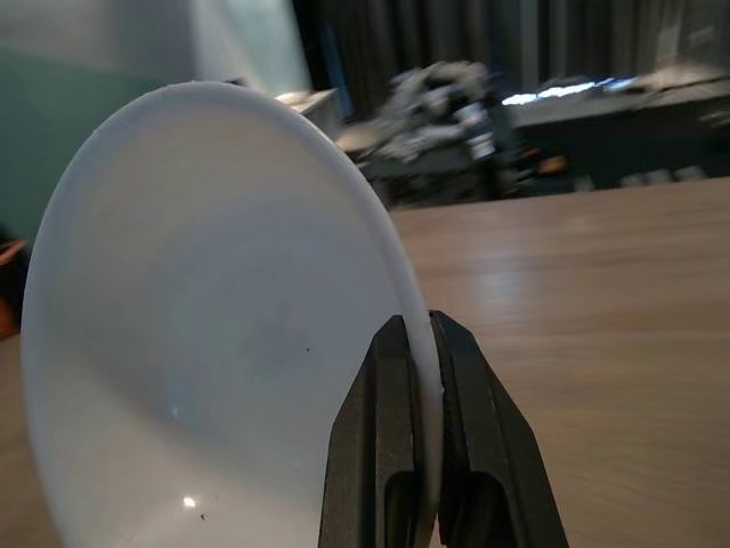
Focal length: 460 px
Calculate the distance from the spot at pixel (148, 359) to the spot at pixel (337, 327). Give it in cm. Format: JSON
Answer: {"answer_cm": 7.8}
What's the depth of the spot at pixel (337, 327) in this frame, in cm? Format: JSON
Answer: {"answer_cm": 12.2}
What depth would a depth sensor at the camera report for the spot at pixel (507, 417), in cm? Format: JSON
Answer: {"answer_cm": 7.4}
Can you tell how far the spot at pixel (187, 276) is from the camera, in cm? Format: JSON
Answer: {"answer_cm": 15.1}
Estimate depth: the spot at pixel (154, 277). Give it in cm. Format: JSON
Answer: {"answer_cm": 15.4}
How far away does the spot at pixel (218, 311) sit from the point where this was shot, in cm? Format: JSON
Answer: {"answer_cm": 14.9}
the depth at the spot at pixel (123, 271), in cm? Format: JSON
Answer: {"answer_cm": 15.4}
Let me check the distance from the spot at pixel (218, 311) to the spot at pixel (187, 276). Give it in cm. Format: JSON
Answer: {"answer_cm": 1.6}
